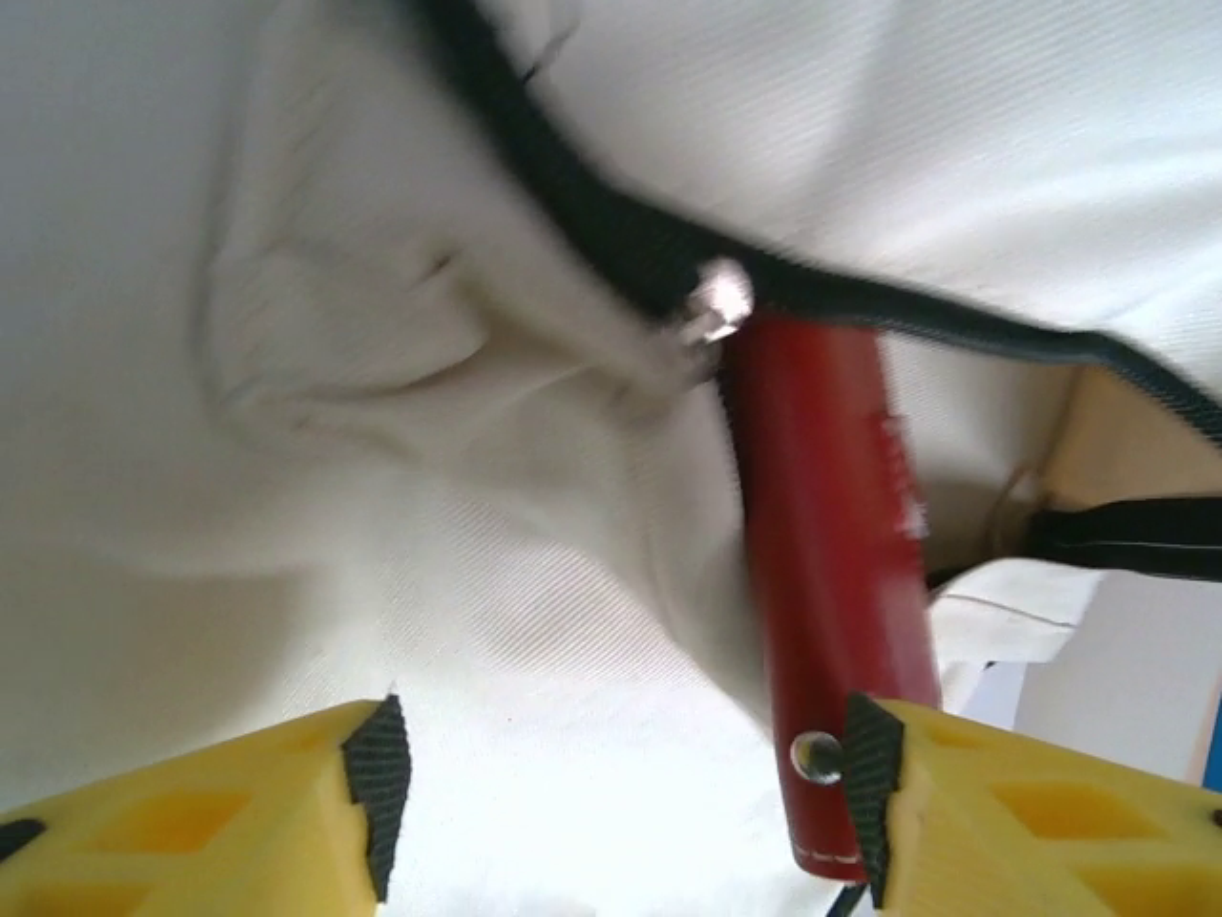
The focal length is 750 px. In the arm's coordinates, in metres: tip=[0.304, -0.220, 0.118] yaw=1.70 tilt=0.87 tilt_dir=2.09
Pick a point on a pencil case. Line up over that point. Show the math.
Pencil case: at (825, 574)
Spot straight below the gripper: (404, 626)
Error right in the picture ≈ 0.032 m
Error up in the picture ≈ 0.015 m
Picture right, in the arm's axes = (cos(yaw), sin(yaw)) = (cos(1.70), sin(1.70)) = (-0.129, 0.992)
Picture up, in the arm's axes = (-sin(yaw), cos(yaw)) = (-0.992, -0.129)
Move = error right × picture right + error up × picture up = 0.032 × (-0.129, 0.992) + 0.015 × (-0.992, -0.129) = (-0.019, 0.030) m
New position = tip + move = (0.304, -0.220) + (-0.019, 0.030) = (0.285, -0.190) m
Distance to move = √((-0.019)² + 0.030²) = 0.036 m
Lined up before moving (within 0.02 m)? 0.036 ≥ 0.02, so no
